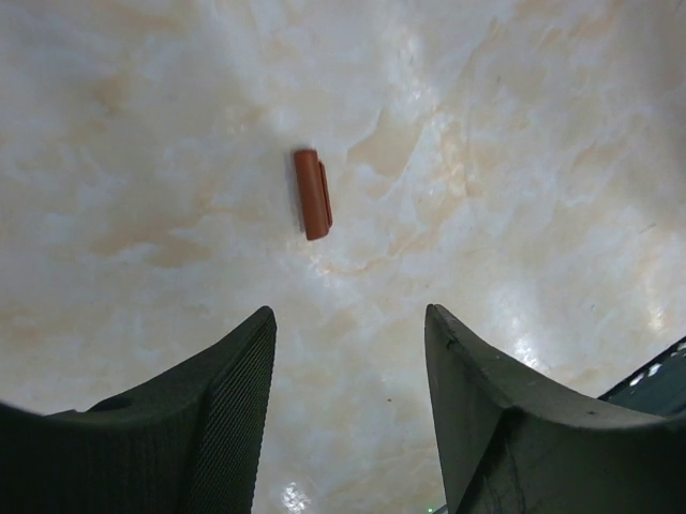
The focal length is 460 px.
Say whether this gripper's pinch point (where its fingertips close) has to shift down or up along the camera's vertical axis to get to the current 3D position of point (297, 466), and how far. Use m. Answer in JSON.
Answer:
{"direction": "down", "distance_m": 0.104}

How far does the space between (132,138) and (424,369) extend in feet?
0.655

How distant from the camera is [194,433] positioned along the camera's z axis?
6.9 cm

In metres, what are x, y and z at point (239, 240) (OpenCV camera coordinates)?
(-0.049, -0.008, 0.222)

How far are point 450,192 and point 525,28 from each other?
9.0 centimetres

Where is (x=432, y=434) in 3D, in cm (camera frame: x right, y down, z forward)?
(5.8, 11.4, 29.6)

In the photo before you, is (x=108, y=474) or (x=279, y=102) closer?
(x=108, y=474)

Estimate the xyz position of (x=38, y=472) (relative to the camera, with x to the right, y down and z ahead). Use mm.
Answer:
(-27, 19, 41)

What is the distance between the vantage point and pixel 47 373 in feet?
0.703

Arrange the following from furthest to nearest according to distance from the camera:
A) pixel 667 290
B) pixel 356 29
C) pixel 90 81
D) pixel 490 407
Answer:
pixel 667 290
pixel 356 29
pixel 90 81
pixel 490 407

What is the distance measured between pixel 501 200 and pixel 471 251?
0.033 metres

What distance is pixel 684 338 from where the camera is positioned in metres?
0.346

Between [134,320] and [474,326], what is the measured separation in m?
0.188

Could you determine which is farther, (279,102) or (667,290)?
(667,290)

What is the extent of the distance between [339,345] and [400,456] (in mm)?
96

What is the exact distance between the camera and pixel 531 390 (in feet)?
0.274

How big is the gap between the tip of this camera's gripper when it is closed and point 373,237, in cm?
9.8

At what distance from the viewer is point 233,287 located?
22.8cm

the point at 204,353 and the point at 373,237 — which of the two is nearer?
the point at 204,353

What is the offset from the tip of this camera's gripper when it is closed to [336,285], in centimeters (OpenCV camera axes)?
(-0.6, -0.4, 9.5)

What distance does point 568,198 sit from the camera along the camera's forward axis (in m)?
0.271

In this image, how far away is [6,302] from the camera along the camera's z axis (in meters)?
0.200

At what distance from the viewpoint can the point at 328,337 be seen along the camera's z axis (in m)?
0.252

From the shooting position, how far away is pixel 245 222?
22.0cm

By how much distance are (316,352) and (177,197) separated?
0.109 m

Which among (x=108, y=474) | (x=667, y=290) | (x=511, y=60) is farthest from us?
(x=667, y=290)

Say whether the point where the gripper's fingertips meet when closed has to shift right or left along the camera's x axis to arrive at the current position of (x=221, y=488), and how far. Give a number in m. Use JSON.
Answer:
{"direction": "left", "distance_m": 0.025}
